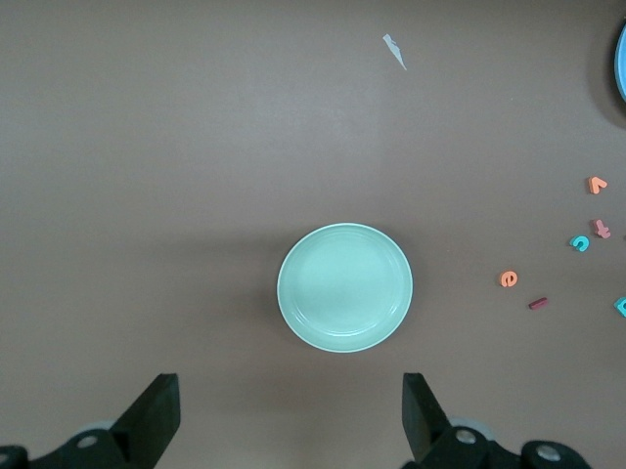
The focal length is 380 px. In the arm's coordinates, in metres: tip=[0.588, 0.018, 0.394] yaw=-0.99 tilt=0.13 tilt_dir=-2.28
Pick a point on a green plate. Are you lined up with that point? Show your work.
Green plate: at (344, 287)
Spot straight below the gripper: (298, 224)
Offset right in the image ≈ 0.066 m
Offset up in the image ≈ -0.097 m
Image right, in the arm's axes = (cos(yaw), sin(yaw)) = (cos(-0.99), sin(-0.99)) = (0.549, -0.836)
Image up, in the arm's axes = (-sin(yaw), cos(yaw)) = (0.836, 0.549)
Move = offset right · image right + offset up · image up = 0.066 · (0.549, -0.836) + (-0.097) · (0.836, 0.549) = (-0.045, -0.108) m
New position = tip + move = (0.588, 0.018) + (-0.045, -0.108) = (0.543, -0.090) m
Distance to move = √((-0.045)² + (-0.108)²) = 0.117 m
Lined up (within 0.02 m)? 0.117 ≥ 0.02, so no
